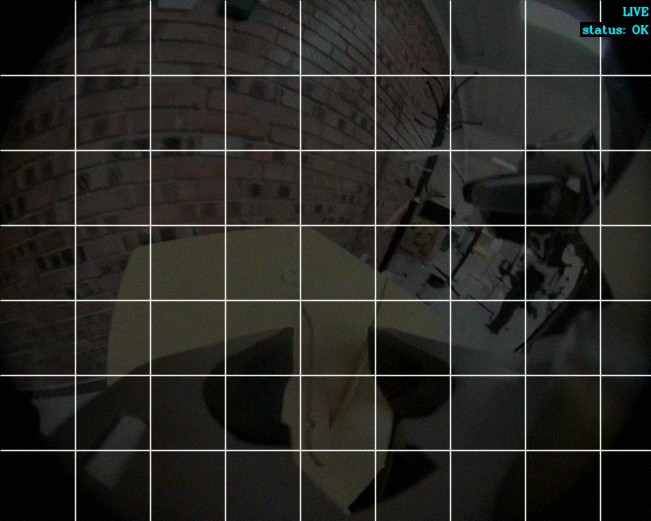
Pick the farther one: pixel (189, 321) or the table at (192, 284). The table at (192, 284) lies farther out.
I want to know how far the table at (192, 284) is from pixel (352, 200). Roughly 755 millimetres in a straight line.
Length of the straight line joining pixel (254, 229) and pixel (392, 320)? Somewhere around 497 millimetres.
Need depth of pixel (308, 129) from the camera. It's about 426 millimetres away.
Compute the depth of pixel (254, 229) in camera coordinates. It's about 501 millimetres away.
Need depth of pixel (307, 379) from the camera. I'd estimate 171 millimetres.
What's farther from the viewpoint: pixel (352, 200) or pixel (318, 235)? The more distant is pixel (352, 200).
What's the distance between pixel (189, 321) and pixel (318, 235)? They're about 486 millimetres apart.
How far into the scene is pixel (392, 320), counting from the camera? Approximately 302 millimetres.
